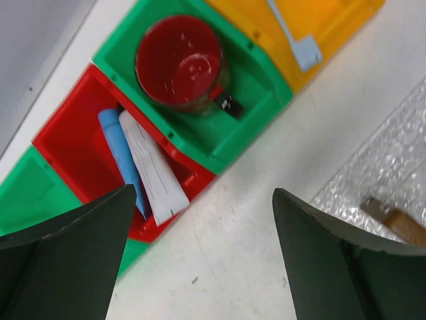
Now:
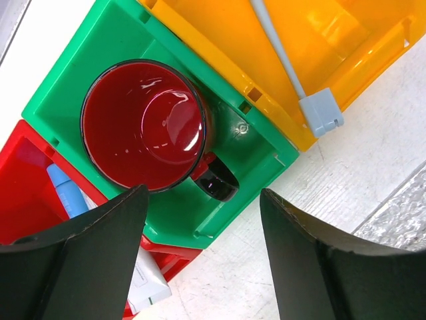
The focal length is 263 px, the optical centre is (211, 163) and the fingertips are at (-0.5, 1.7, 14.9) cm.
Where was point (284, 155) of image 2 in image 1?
[280, 93]
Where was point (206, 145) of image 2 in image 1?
[222, 72]
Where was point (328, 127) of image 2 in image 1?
[310, 61]
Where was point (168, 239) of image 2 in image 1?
[191, 150]
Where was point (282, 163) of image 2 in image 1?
[279, 101]
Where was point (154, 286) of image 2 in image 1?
[176, 198]
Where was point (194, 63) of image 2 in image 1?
[214, 16]
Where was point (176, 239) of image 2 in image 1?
[197, 154]
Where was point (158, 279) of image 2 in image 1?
[180, 193]
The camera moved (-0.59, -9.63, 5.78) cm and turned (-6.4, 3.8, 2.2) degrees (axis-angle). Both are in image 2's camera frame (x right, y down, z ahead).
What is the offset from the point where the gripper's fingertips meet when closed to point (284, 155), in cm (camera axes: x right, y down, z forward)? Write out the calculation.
Same point in image 1: (280, 93)
Lens distortion: small
With the camera's turn undone = (280, 93) rotated by (6.4, -3.8, -2.2) degrees = (260, 59)
Shift in y = 59 − 155 = -96 px
Pixels from centre = 59 − 163 = -104 px
Depth = (focal length × move down − pixels from centre × move ahead) ÷ shift = (263 × (-9.63) − (-104) × 5.78) ÷ (-96) = (-2532.69 − (-601.12)) ÷ (-96) = -1931.57 ÷ (-96) = 20.1 cm
Right of the camera = (x − centre x) × depth ÷ focal length = (284 − 211) × 20.1 ÷ 263 = 5.6 cm
Down from the camera = (y − centre y) × depth ÷ focal length = (155 − 163) × 20.1 ÷ 263 = -0.6 cm
Offset = (right, down, depth) − fingertips = (5.6, -0.6, 20.1) − (-0.5, 1.7, 14.9) = (6.1, -2.3, 5.2) cm
Between the fingers? no
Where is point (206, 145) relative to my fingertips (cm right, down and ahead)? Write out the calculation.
Same point in image 1: (222, 72)
Lens distortion: small
With the camera's turn undone = (222, 72) rotated by (6.4, -3.8, -2.2) degrees = (200, 38)
Shift in y = 38 − 145 = -107 px
Pixels from centre = 38 − 163 = -125 px
Depth = (focal length × move down − pixels from centre × move ahead) ÷ shift = (263 × (-9.63) − (-125) × 5.78) ÷ (-107) = (-2532.69 − (-722.5)) ÷ (-107) = -1810.19 ÷ (-107) = 16.9 cm
Right of the camera = (x − centre x) × depth ÷ focal length = (206 − 211) × 16.9 ÷ 263 = -0.3 cm
Down from the camera = (y − centre y) × depth ÷ focal length = (145 − 163) × 16.9 ÷ 263 = -1.2 cm
Offset = (right, down, depth) − fingertips = (-0.3, -1.2, 16.9) − (-0.5, 1.7, 14.9) = (0.2, -2.9, 2.0) cm
Between the fingers? no
